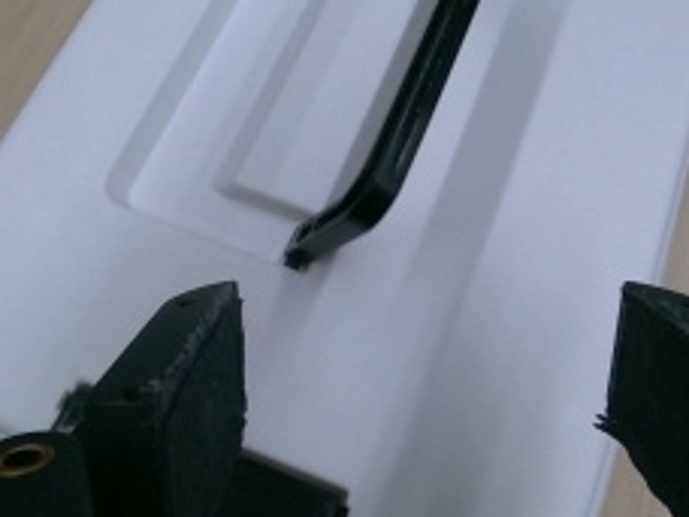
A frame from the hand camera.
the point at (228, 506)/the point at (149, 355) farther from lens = point at (228, 506)
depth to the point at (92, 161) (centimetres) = 18.7
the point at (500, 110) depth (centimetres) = 18.3
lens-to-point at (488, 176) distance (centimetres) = 17.5
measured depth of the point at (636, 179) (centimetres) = 17.1
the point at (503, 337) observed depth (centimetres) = 15.6
